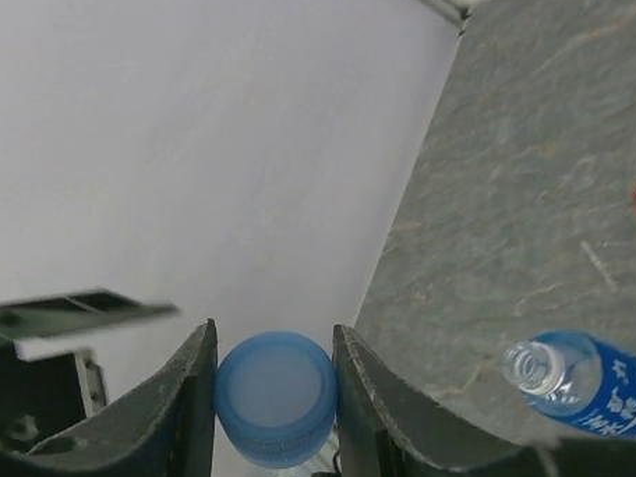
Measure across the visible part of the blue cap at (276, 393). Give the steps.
Physical size ≈ 3.3 cm
Endpoints: (276, 332), (276, 467)
Apparent size = 467 − 332 = 135 px
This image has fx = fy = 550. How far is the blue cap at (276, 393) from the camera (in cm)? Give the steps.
Distance = focal length × physical size ÷ apparent size = 550 × 3.3 ÷ 135 = 13.4 cm
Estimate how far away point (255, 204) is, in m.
0.86
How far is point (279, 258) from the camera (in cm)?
88.6
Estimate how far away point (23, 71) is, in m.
0.71
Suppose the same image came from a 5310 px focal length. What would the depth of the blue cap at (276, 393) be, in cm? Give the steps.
Distance = focal length × physical size ÷ apparent size = 5310 × 3.3 ÷ 135 = 129.8 cm
